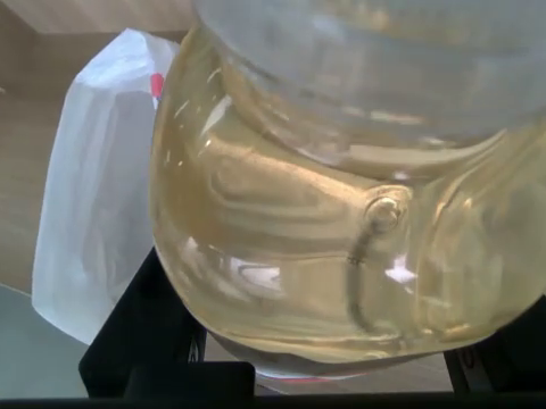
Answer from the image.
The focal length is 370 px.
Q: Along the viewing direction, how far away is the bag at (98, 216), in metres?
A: ~0.485 m
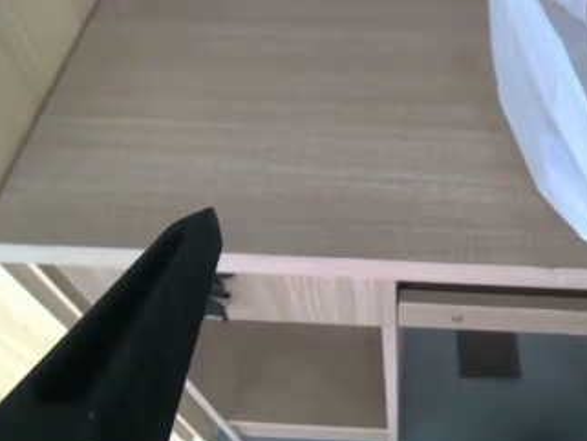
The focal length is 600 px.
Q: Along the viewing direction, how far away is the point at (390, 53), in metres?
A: ~0.562 m
